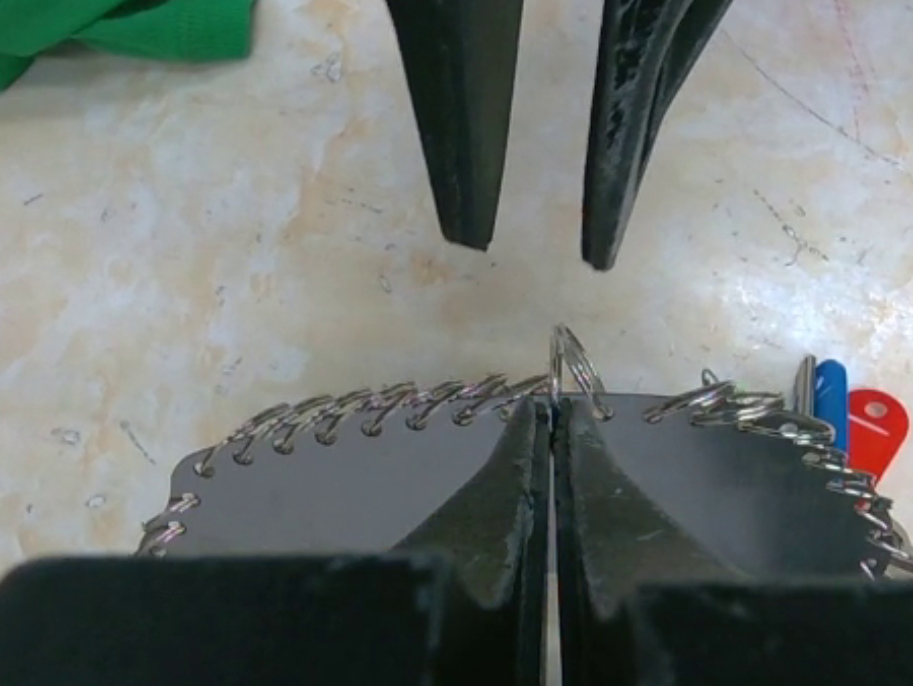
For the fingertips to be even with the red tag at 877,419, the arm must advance 45 millimetres.
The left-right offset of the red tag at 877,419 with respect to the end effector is 93 millimetres right.
